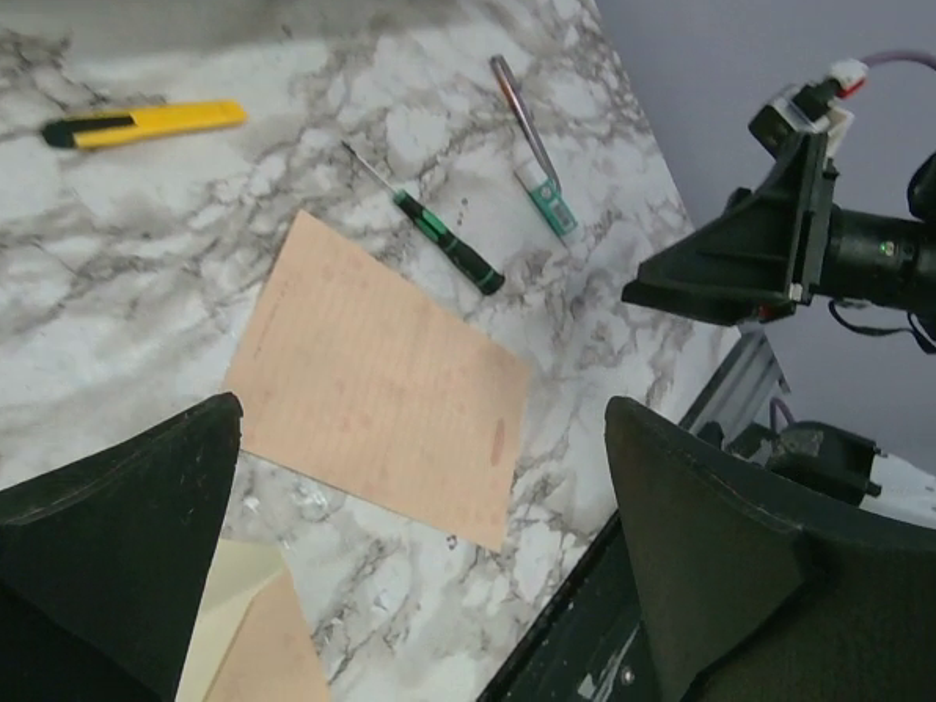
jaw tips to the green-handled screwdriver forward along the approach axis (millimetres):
238
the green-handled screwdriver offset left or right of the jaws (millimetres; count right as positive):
15
